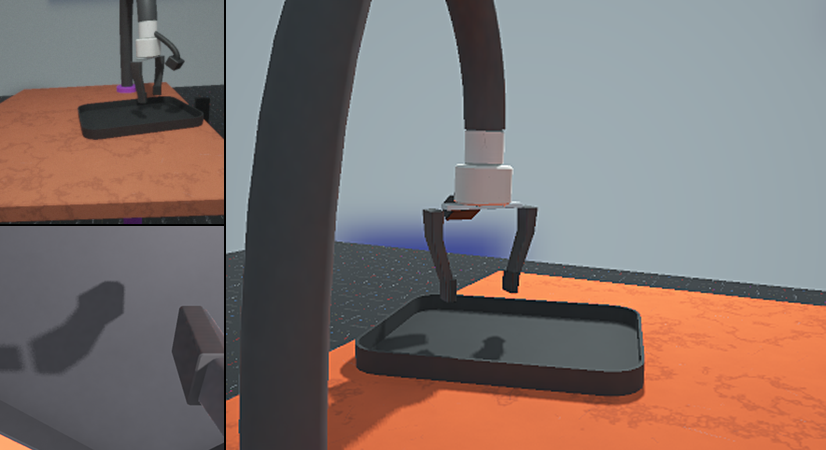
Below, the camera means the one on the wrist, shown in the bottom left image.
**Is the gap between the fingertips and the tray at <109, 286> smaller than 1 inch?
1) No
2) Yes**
1)

